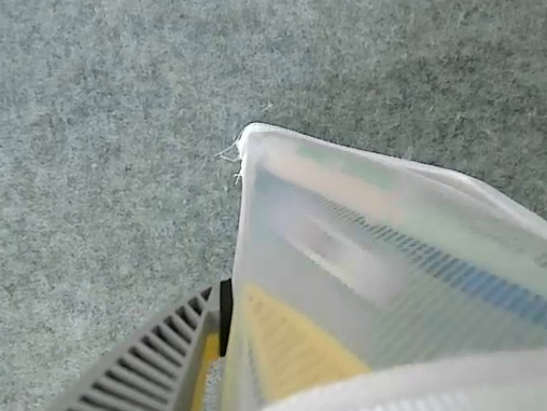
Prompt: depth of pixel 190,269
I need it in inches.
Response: 9.4

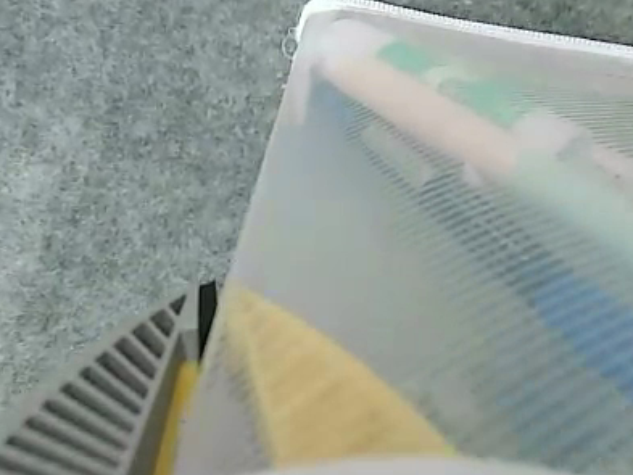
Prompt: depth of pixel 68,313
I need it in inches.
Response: 9.2

